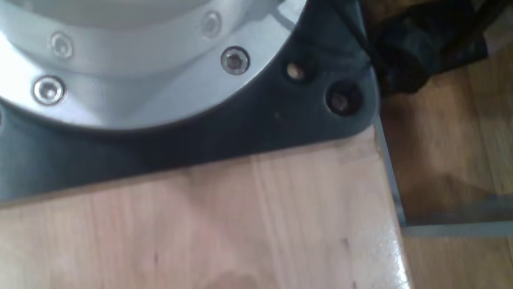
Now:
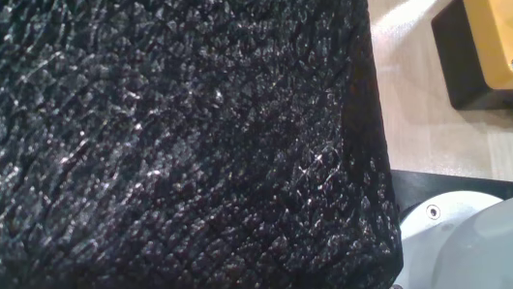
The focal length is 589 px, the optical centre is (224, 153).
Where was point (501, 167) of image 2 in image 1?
out of view
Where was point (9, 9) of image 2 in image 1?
out of view
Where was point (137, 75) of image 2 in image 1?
out of view
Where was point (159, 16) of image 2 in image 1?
out of view
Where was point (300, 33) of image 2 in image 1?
out of view
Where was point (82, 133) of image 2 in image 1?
out of view
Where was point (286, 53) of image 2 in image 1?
out of view
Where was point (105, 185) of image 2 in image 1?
out of view
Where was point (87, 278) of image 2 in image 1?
out of view
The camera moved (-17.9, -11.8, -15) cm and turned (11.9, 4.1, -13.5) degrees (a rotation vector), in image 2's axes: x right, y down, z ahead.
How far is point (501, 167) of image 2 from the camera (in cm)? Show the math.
Match in image 1: out of view, so can't triangulate
Depth: about 37.7 cm
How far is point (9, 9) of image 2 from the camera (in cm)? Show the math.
Match in image 1: out of view, so can't triangulate
Depth: about 23.4 cm
